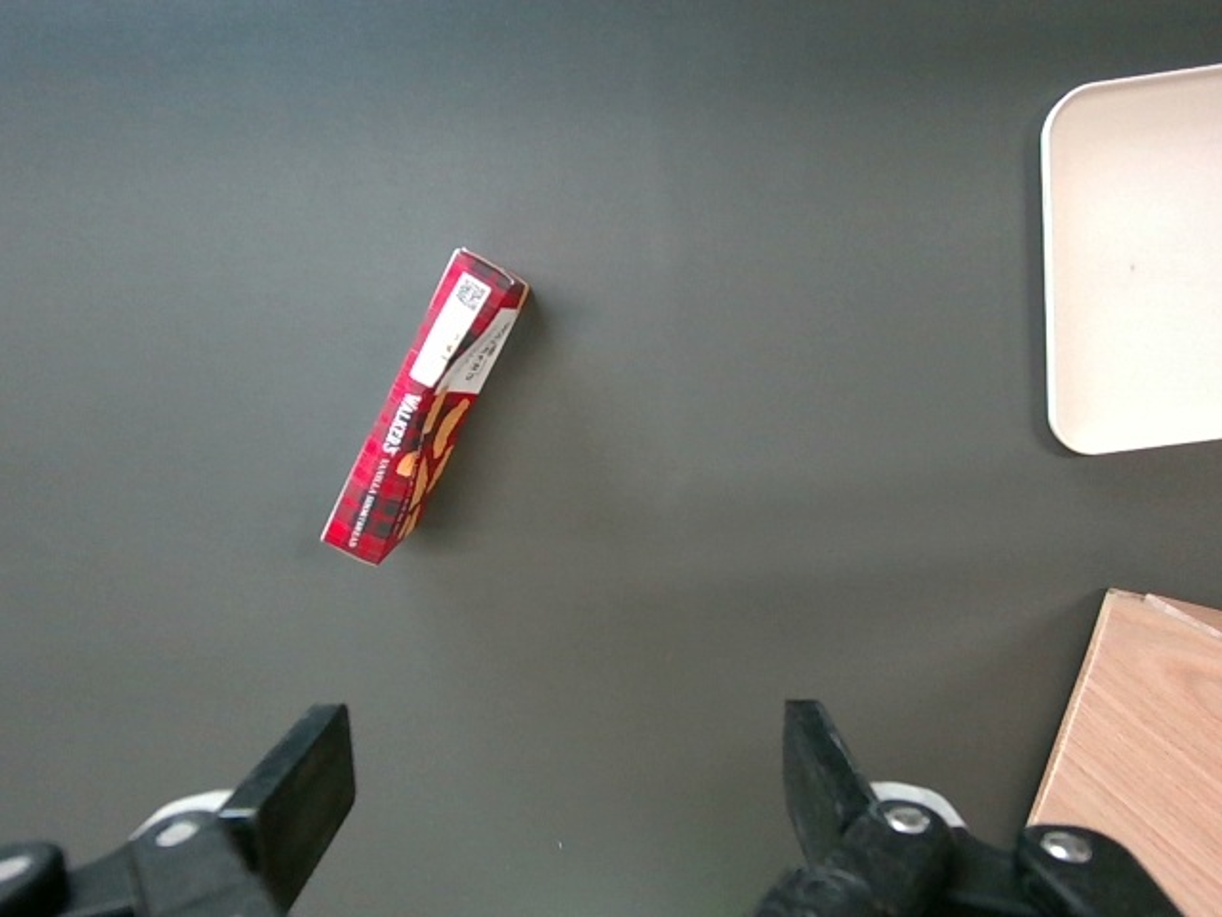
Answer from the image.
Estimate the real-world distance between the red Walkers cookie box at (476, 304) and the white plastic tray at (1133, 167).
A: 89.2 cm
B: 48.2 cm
B
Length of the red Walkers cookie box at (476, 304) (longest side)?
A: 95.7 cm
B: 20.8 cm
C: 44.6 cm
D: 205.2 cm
B
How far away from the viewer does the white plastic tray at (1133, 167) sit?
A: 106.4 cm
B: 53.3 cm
B
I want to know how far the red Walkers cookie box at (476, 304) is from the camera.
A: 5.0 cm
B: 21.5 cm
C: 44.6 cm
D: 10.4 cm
C
